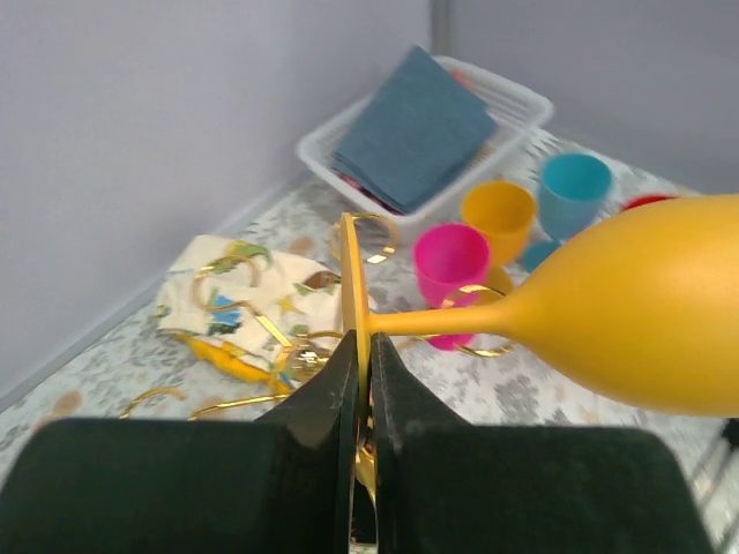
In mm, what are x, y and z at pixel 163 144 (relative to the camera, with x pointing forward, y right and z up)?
(629, -295, 195)

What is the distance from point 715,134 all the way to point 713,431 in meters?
0.455

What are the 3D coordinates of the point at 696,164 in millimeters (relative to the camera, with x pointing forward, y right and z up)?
(726, 531, 194)

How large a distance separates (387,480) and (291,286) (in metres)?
0.604

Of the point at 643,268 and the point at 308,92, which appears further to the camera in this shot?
the point at 308,92

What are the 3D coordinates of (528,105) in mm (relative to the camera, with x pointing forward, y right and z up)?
(720, 252, 287)

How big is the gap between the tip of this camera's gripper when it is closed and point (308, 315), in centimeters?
46.2

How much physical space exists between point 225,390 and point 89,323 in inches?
10.69

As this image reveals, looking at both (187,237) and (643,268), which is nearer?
(643,268)

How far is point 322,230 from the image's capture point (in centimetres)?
74.8

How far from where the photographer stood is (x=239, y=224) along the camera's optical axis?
781 mm

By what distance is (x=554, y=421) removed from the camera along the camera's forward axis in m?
0.527

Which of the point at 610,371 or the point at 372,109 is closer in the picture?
the point at 610,371

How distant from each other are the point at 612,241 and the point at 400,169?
0.608m

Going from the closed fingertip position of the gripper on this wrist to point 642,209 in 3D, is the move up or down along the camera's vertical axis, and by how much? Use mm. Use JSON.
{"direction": "up", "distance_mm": 42}

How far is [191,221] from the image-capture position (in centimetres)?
73.3

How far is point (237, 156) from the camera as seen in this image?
729 millimetres

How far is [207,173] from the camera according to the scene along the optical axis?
27.83 inches

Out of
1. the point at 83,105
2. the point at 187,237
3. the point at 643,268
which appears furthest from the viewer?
the point at 187,237

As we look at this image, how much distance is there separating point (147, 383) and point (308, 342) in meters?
0.251

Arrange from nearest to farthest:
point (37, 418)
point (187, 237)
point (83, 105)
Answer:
point (83, 105)
point (37, 418)
point (187, 237)

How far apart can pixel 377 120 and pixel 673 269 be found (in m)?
0.659

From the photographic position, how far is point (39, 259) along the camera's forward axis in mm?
588

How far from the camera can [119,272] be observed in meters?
0.688

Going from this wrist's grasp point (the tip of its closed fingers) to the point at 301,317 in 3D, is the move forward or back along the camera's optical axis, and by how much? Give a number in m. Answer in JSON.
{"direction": "forward", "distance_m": 0.450}

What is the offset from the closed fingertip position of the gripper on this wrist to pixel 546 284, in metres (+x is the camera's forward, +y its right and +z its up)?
(-0.008, 0.059, 0.018)

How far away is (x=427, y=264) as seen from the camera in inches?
20.29
